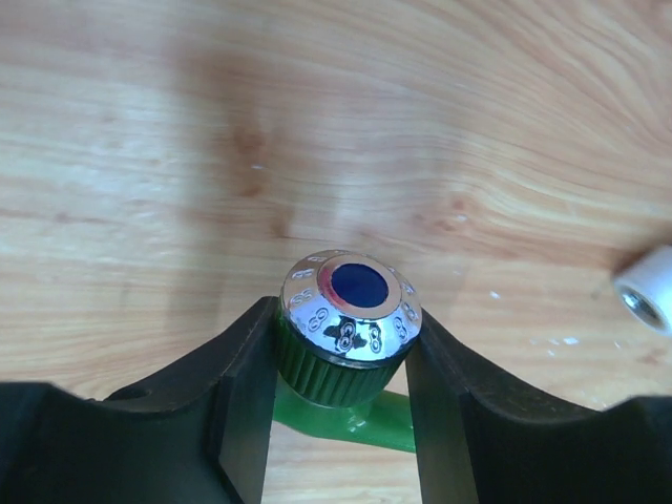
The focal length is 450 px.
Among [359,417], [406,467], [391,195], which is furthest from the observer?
[406,467]

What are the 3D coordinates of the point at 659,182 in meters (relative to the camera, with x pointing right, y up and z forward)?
(0.160, 0.034, 0.218)

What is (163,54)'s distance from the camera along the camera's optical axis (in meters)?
0.145

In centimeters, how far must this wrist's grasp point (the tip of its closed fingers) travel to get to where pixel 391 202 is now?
6.0

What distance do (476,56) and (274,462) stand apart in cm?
21.9

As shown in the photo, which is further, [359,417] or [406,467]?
[406,467]

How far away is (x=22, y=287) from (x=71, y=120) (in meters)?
0.067

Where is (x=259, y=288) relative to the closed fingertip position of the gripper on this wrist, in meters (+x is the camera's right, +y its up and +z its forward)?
(-0.034, 0.005, 0.043)

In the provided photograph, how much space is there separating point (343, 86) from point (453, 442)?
127mm

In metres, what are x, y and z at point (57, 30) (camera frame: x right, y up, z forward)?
(-0.083, 0.066, 0.136)

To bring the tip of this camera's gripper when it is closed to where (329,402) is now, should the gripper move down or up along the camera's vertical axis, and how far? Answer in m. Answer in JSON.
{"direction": "down", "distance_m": 0.022}

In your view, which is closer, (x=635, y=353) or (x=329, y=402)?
(x=329, y=402)

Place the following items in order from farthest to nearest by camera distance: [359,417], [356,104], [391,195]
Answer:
[391,195] > [356,104] > [359,417]

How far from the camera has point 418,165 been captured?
184 millimetres

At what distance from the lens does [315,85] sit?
0.160m

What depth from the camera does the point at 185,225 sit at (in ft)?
0.565

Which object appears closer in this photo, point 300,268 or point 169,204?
point 300,268

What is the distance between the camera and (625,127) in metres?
0.199

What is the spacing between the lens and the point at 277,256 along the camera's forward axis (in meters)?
0.188

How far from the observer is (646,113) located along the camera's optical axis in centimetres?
19.9

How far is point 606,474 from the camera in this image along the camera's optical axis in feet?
0.127

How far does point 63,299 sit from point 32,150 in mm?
58

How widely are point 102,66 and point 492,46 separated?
13.6cm

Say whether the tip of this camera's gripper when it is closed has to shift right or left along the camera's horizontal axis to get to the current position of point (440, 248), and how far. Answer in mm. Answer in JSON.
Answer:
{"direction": "right", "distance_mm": 45}

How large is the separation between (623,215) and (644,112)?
0.167 ft

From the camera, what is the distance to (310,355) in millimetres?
115

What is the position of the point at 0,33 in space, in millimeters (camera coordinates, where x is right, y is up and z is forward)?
(-98, 64, 133)
